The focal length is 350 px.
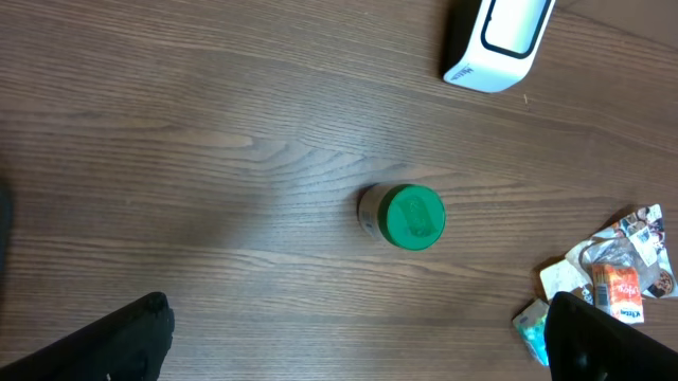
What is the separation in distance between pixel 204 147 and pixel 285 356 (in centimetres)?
25.0

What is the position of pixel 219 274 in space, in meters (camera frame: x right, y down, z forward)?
(-0.130, 0.090, 0.370)

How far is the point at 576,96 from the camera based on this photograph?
49.9 centimetres

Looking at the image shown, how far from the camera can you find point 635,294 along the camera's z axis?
46.6 cm

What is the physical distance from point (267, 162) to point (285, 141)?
31mm

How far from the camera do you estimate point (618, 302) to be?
46.8 cm

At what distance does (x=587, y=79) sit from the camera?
1.654 feet

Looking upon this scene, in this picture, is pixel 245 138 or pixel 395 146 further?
pixel 395 146

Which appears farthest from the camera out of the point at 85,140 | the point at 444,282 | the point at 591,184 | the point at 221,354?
the point at 591,184

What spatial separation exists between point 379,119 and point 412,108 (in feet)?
0.152

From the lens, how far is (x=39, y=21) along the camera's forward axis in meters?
0.319

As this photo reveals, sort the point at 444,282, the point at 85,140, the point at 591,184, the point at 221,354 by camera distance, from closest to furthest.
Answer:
the point at 85,140, the point at 221,354, the point at 444,282, the point at 591,184

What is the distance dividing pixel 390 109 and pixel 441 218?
152 millimetres

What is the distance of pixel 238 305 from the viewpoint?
377 mm

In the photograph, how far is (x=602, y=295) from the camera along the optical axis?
47.3 cm

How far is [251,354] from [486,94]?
17.09 inches

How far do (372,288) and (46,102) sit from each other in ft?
1.276

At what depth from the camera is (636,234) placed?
19.63 inches

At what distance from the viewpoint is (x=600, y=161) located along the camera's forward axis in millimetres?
516

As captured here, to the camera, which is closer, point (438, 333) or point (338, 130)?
point (338, 130)

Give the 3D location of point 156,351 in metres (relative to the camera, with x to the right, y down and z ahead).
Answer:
(-0.049, 0.043, 0.091)

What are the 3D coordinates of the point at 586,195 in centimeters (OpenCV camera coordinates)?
(36.8, 0.6, 51.0)

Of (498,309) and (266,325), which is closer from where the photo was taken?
(266,325)
